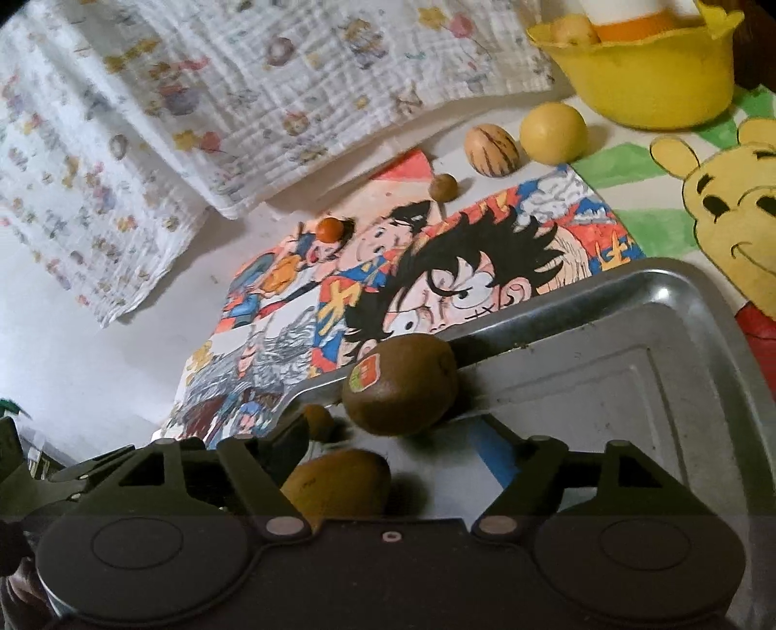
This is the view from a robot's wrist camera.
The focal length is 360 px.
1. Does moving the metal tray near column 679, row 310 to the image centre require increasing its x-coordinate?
no
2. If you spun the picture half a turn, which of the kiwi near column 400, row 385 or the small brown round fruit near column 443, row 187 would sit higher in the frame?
the kiwi
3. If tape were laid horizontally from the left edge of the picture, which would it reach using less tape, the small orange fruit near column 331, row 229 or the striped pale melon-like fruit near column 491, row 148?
the small orange fruit
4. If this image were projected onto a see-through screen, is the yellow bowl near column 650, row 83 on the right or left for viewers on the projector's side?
right
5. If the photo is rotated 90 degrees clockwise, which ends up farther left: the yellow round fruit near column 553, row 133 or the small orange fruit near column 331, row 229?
the small orange fruit
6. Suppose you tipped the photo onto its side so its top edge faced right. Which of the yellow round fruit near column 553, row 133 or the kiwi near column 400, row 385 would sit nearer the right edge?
the yellow round fruit
